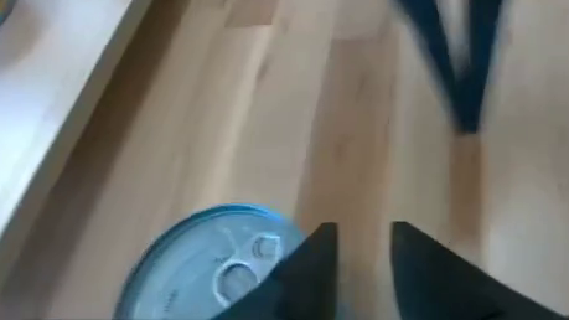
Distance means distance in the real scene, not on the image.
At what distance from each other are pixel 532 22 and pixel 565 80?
43 millimetres

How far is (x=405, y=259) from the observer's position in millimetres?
84

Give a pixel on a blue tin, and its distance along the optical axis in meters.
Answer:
(212, 271), 0.161 meters

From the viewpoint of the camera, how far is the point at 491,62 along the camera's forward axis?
13.0 centimetres

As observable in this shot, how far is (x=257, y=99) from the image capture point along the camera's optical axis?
24.5 centimetres

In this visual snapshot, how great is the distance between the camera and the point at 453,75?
135mm

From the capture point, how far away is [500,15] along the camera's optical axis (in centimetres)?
12.4

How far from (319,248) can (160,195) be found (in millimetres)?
164

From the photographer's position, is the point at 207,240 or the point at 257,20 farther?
the point at 257,20

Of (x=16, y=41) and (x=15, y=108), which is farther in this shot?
(x=16, y=41)

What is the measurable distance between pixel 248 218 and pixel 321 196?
4.4 centimetres

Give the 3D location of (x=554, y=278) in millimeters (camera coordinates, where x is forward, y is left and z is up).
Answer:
(142, -104, -46)

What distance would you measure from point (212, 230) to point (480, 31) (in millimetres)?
126

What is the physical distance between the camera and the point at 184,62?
0.286 meters

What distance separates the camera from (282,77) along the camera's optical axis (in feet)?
0.810

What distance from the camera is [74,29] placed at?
0.866 feet

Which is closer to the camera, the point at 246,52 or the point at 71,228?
the point at 71,228

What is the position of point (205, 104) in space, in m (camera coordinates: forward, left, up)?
(0.257, 0.048, 0.034)
